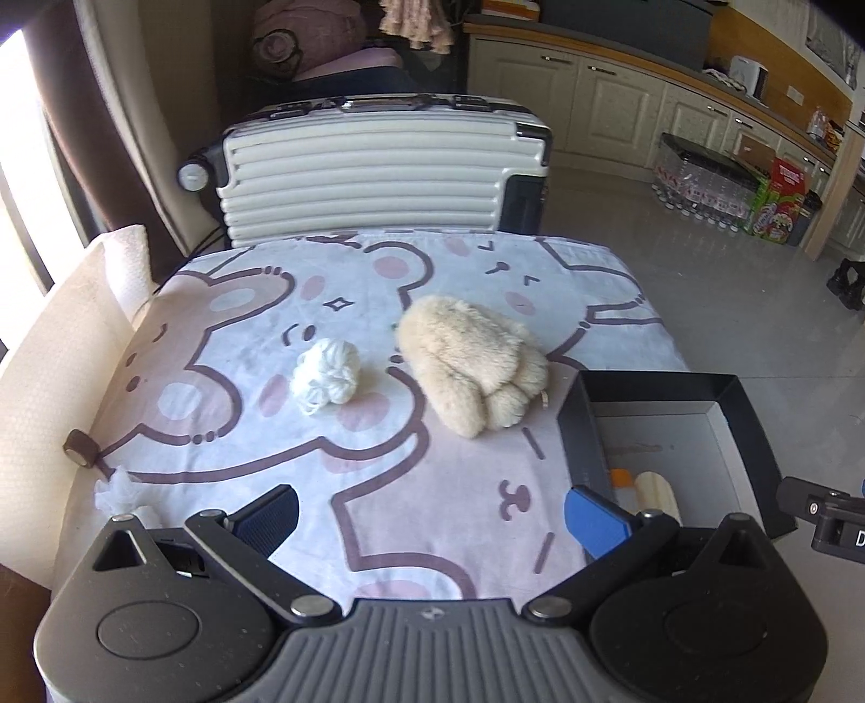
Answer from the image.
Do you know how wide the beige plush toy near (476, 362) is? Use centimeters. 11.4 centimeters
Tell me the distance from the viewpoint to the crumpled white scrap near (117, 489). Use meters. 0.273 meters
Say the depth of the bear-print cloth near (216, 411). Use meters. 0.378 meters
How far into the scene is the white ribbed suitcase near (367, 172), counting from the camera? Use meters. 0.498 meters
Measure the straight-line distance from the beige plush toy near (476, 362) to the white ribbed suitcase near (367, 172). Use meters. 0.345 meters
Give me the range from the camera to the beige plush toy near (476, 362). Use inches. 13.6 inches
